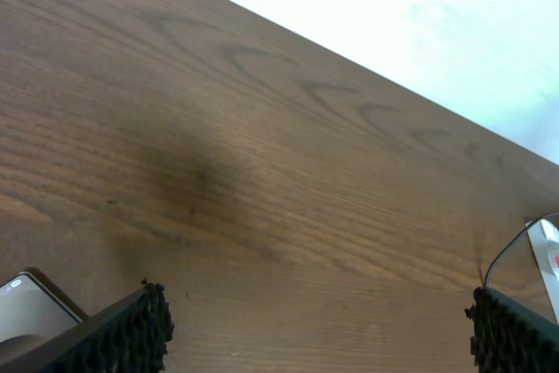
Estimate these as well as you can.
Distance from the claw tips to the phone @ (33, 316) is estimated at 22.6 cm.
